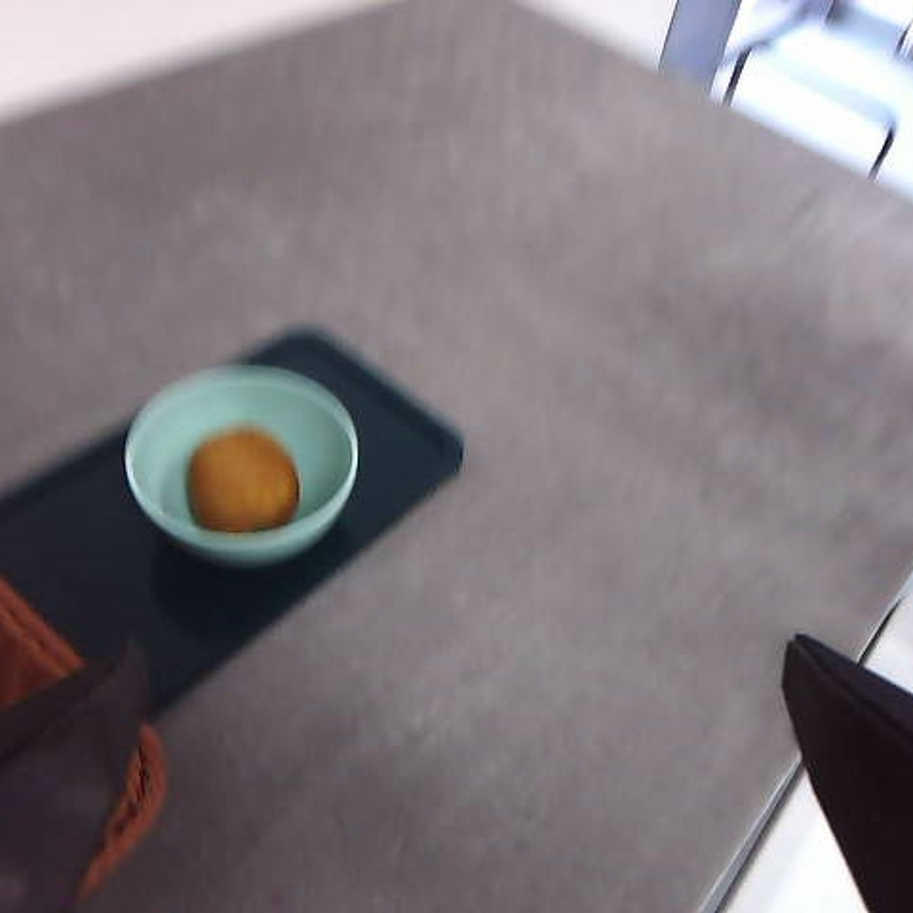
Planning a pinch grasp on the unheld golden-brown fruit: how wide is it? Answer in millimeters. Return JSON. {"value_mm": 57}
I'm curious how wide the teal-green bowl is. Answer in millimeters. Return JSON. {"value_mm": 121}
Measure the teal-green bowl seen at x=274, y=400 to the unheld golden-brown fruit seen at x=240, y=474, straight line. Answer in millimeters. Return JSON. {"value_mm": 67}
The unheld golden-brown fruit — depth? Answer in millimeters. Return JSON. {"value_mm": 467}
